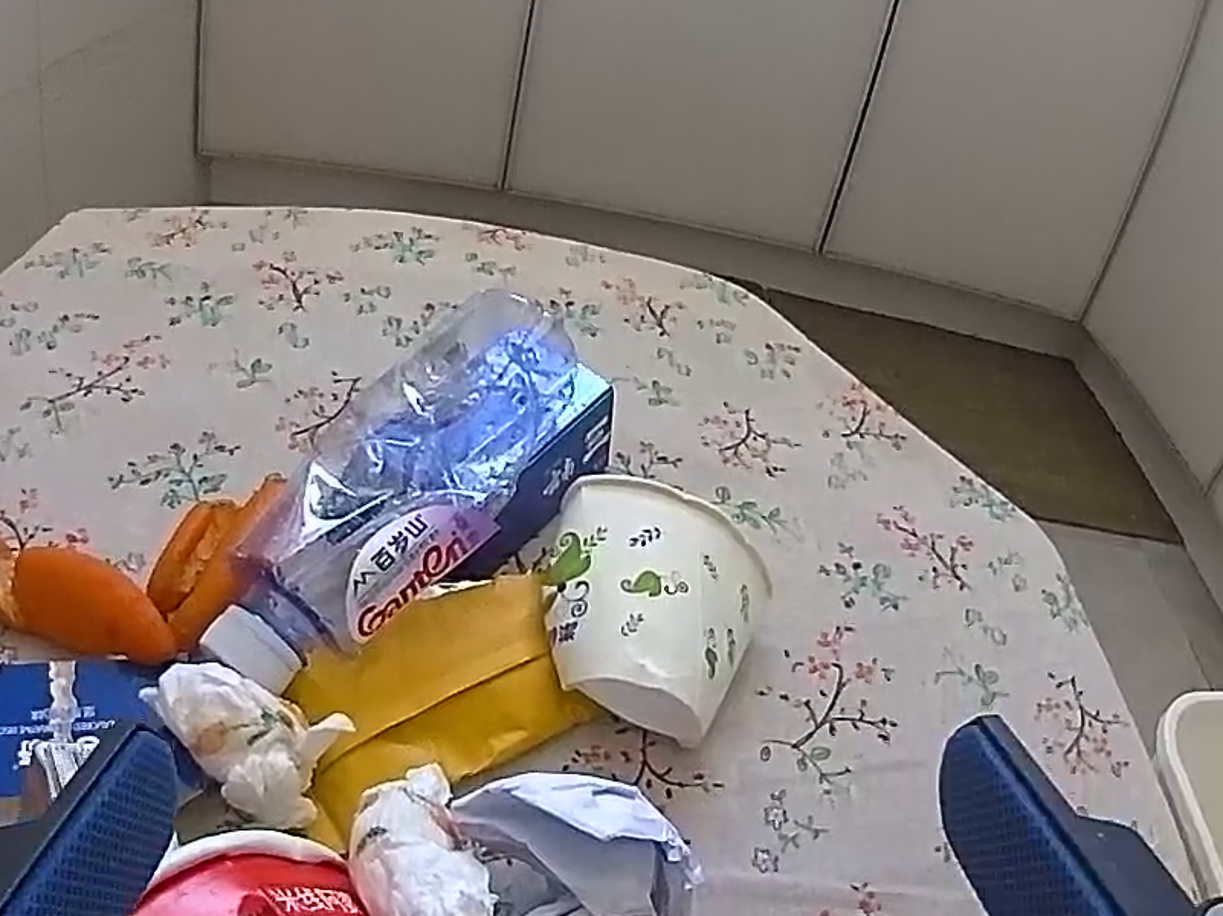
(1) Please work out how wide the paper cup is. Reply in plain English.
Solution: My estimate is 0.076 m.
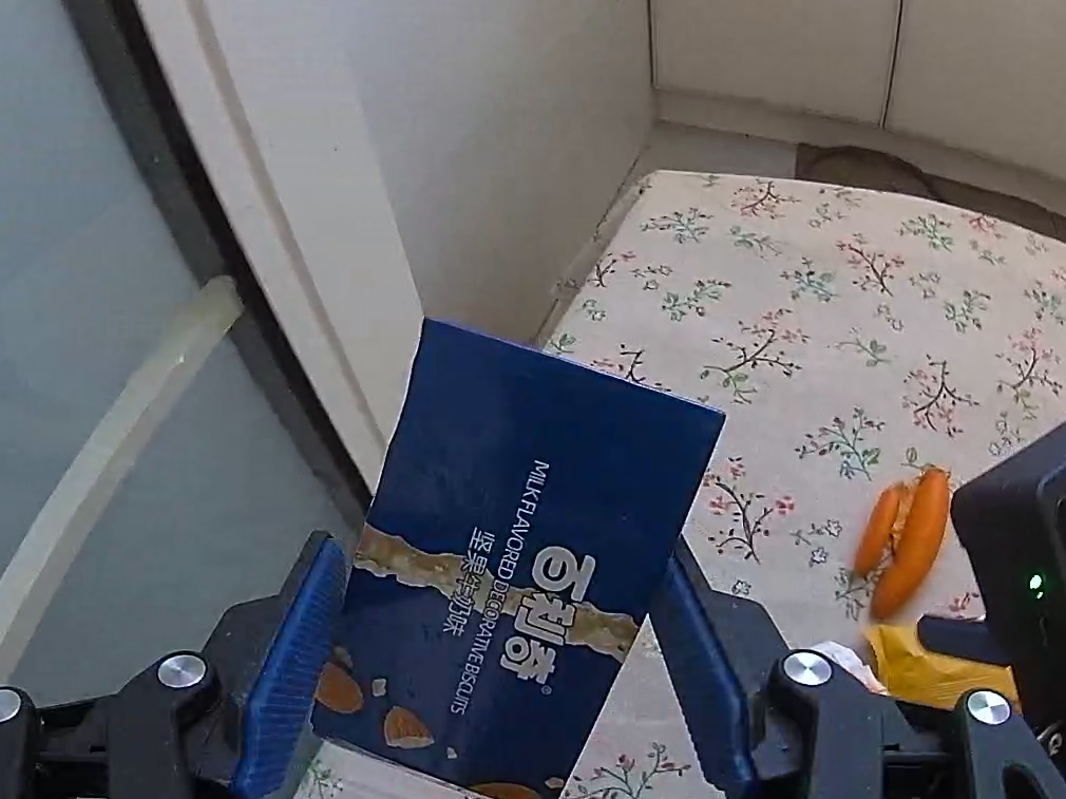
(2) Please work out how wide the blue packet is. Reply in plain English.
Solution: My estimate is 0.051 m.
